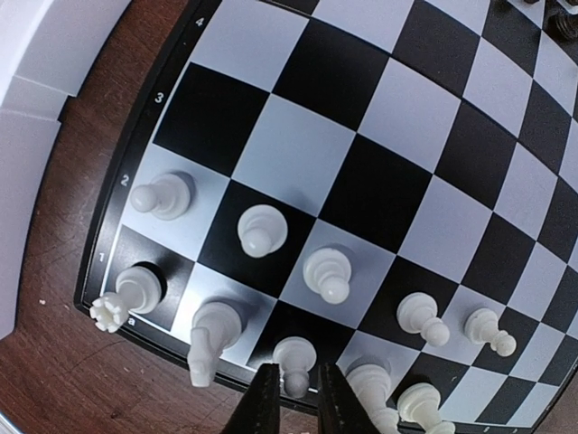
What's the distance to the spot at pixel [254, 179] from the camera position?
roughly 9.9 cm
How far into the scene is the spot at pixel [281, 219], counting from the camera?
roughly 9.6 cm
How far back from the lens is the spot at pixel [287, 405]?
roughly 11.1 cm
What distance is the spot at pixel [540, 293] from the camera at?
roughly 10.9 cm
